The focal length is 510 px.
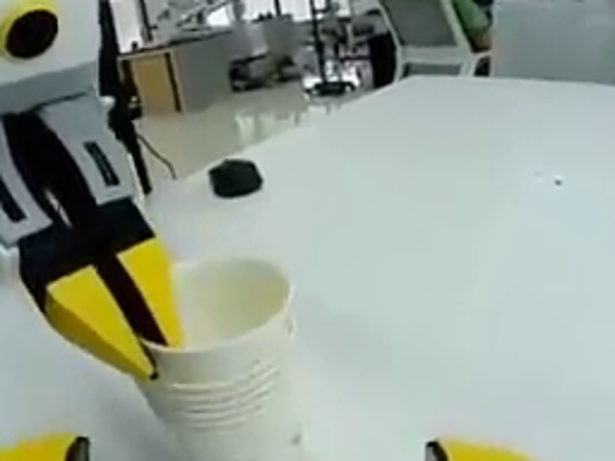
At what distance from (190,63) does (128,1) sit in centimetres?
141.6

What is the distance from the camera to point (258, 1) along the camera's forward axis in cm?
536.6

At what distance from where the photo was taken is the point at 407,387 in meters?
0.315

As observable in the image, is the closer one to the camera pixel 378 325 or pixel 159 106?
pixel 378 325

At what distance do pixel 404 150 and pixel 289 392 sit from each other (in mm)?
587

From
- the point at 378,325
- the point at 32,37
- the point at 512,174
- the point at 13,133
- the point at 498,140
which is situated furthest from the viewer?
the point at 498,140

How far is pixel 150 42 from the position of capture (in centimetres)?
531.8

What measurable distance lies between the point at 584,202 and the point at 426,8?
1742 millimetres

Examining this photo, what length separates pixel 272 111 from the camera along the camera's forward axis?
4.449 metres

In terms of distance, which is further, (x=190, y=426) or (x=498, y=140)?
(x=498, y=140)

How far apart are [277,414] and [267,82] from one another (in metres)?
5.434

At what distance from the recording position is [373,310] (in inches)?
15.63

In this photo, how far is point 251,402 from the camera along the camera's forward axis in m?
0.194

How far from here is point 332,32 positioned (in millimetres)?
5013

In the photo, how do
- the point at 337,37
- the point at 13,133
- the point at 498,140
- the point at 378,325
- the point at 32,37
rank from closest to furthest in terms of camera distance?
the point at 32,37, the point at 13,133, the point at 378,325, the point at 498,140, the point at 337,37

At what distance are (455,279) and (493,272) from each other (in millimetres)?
36

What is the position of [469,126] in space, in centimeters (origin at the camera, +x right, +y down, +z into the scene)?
(27.7, -17.2, 81.6)

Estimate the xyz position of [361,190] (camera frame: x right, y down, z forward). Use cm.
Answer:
(6.7, -4.8, 62.4)

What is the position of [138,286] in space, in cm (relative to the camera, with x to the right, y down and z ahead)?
(-6.5, 2.2, 18.7)

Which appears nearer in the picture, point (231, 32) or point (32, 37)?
point (32, 37)

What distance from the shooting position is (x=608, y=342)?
0.311 meters

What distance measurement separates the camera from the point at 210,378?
18.2 cm

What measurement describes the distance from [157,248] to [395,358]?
0.204 metres
